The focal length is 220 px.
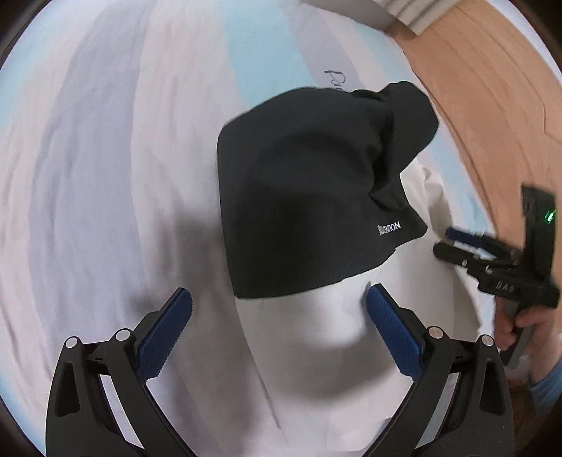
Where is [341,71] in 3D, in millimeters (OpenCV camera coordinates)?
(138, -358, 365)

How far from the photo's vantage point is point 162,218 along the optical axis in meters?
0.17

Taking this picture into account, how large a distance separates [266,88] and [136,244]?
0.25m

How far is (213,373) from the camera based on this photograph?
14.8 cm

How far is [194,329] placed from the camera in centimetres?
15.5

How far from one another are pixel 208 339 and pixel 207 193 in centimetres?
12.9

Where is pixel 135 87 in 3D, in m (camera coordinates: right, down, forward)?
(-0.185, -0.187, 0.183)

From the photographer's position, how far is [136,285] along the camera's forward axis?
0.484ft

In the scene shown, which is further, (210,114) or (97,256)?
(210,114)

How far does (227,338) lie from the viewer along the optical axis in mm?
162

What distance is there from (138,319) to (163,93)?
0.25 m

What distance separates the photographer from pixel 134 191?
16.0 centimetres

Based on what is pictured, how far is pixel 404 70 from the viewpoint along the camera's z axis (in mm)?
510

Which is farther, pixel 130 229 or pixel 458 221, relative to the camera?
pixel 458 221

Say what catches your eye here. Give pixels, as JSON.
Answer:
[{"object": "wooden floor", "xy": [492, 88]}, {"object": "bed", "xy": [88, 158]}, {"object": "black panel", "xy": [309, 197]}]

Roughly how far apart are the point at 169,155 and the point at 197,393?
0.22 metres

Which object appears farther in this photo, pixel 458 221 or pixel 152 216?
pixel 458 221

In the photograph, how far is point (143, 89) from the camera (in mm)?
186
